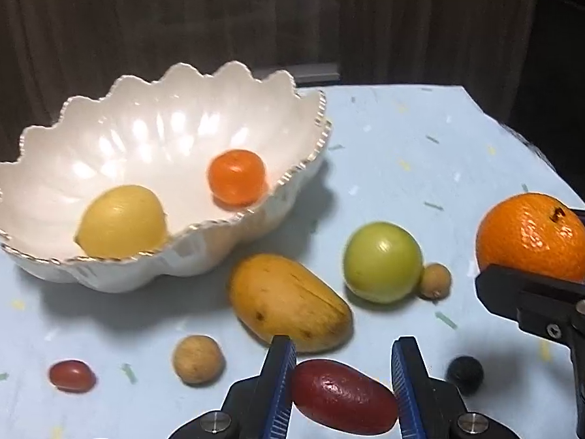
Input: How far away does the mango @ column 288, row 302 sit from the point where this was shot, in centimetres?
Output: I'd say 20.9 cm.
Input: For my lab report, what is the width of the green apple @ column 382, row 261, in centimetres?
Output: Roughly 4.7 cm.
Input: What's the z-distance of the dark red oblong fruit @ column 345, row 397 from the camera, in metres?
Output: About 0.102 m from the camera.
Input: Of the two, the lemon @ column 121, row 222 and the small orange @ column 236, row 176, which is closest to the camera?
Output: The lemon is closer to the camera.
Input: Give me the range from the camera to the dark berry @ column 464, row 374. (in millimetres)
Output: 200 mm or so.
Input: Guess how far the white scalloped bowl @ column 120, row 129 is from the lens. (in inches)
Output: Around 13.8 in.
